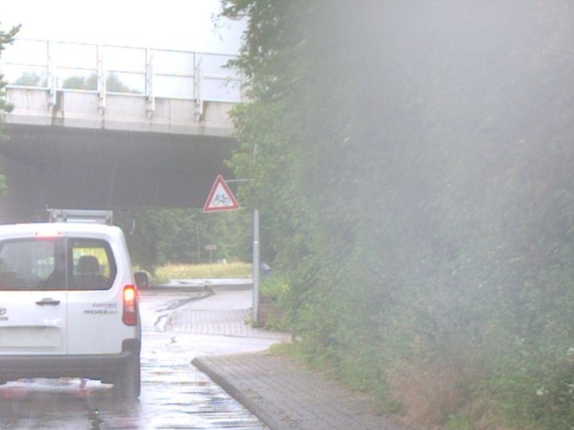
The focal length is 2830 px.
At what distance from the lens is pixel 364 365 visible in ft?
97.7

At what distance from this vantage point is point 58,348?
27840 mm

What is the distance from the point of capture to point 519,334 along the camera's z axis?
66.8 ft

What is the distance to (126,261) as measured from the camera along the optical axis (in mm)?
28078

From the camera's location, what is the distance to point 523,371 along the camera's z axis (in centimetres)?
1834

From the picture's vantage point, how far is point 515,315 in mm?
20476

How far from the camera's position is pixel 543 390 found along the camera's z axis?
1795 centimetres
